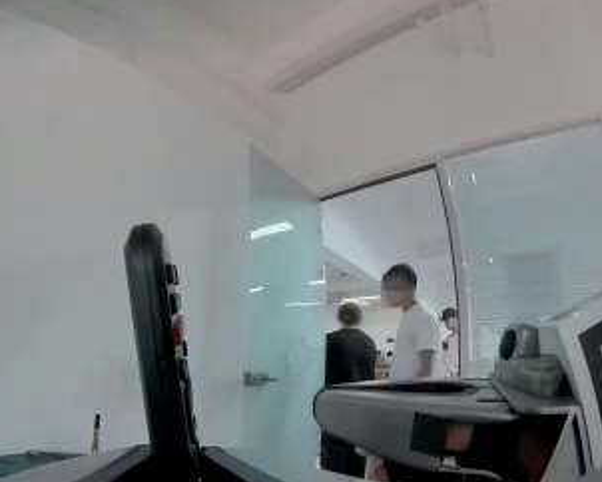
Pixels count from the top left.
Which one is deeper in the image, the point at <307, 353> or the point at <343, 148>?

The point at <343, 148>, it's more distant.

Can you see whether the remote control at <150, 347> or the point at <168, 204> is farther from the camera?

the point at <168, 204>

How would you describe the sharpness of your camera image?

Soft and slightly blurry

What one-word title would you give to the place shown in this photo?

Office

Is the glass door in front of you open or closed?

The glass door is open.

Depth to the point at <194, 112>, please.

I'd say 1.59 metres.

